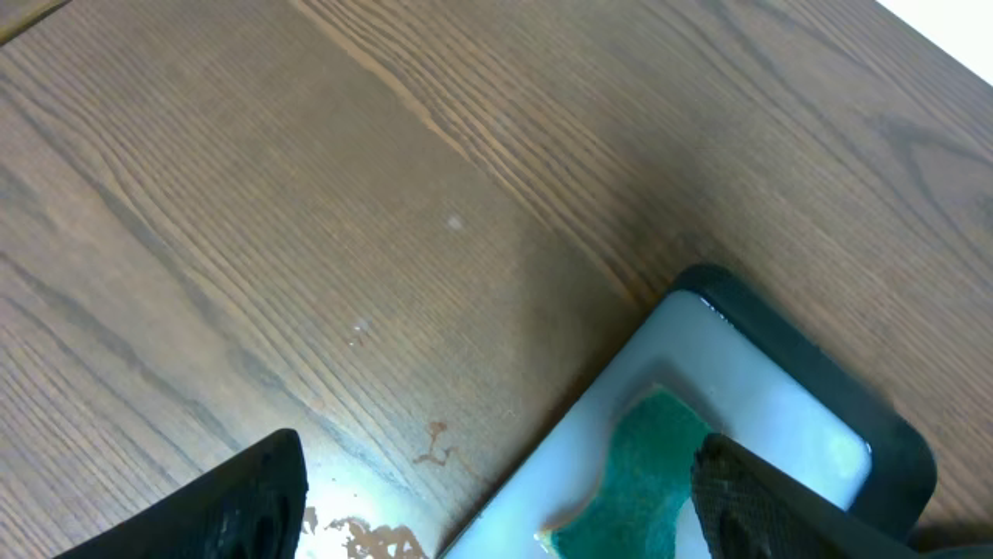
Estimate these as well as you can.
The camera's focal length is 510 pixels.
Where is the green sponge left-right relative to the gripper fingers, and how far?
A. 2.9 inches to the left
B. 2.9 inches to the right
B

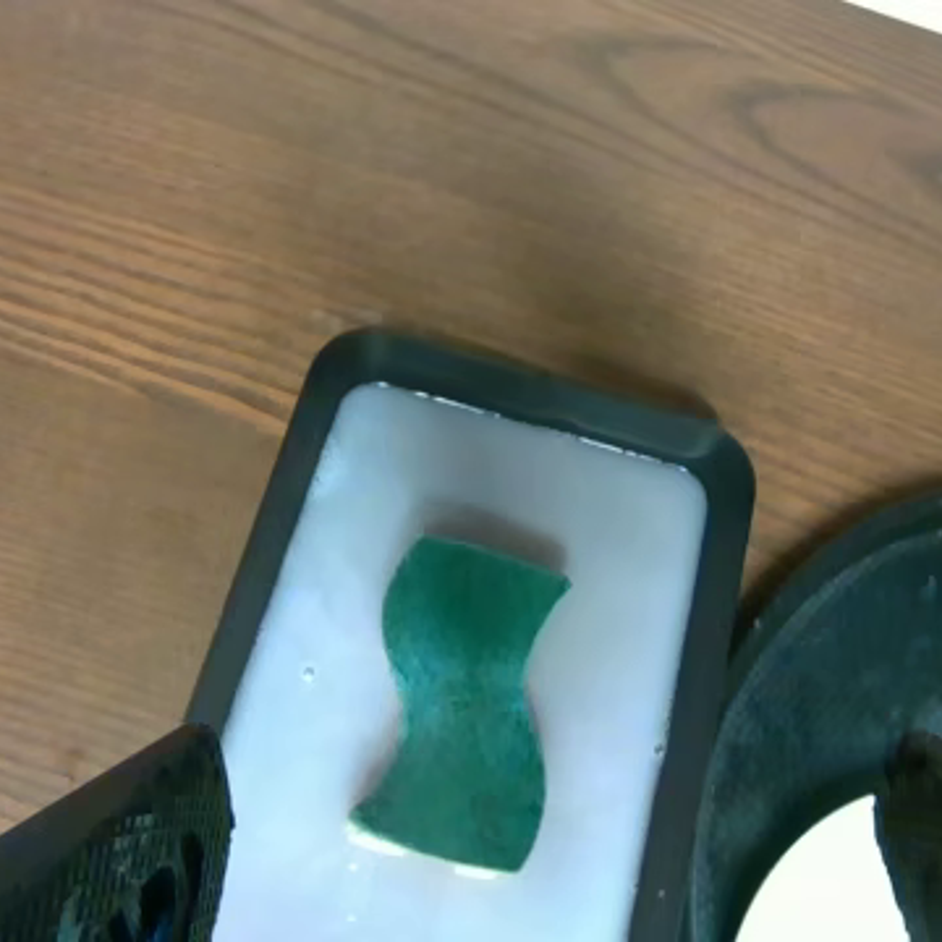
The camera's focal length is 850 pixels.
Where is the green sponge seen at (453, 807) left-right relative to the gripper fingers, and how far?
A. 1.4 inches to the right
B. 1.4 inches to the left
B

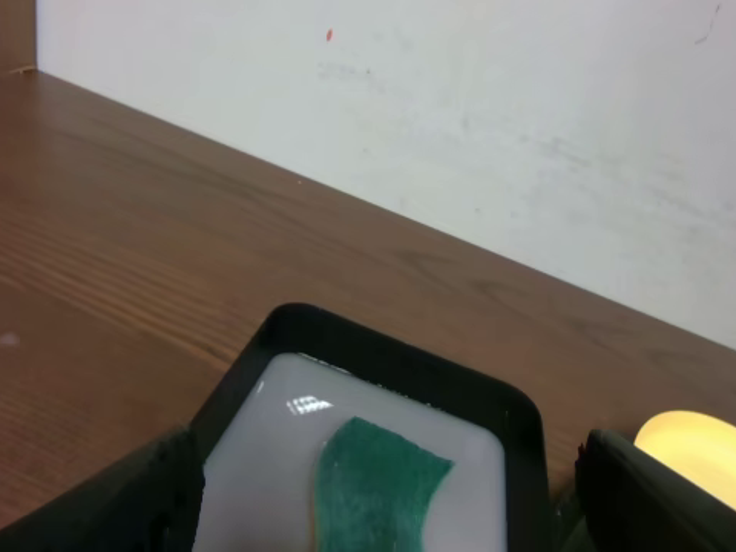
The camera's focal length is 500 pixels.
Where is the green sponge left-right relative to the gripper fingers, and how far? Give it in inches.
0.2 inches to the left

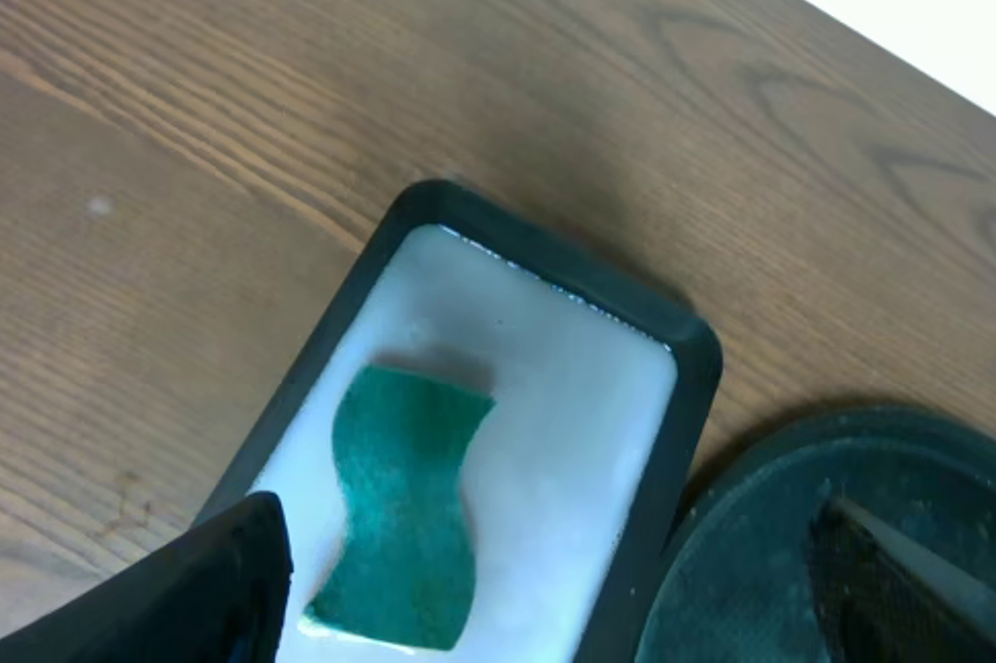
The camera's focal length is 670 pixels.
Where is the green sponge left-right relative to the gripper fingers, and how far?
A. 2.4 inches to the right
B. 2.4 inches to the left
B

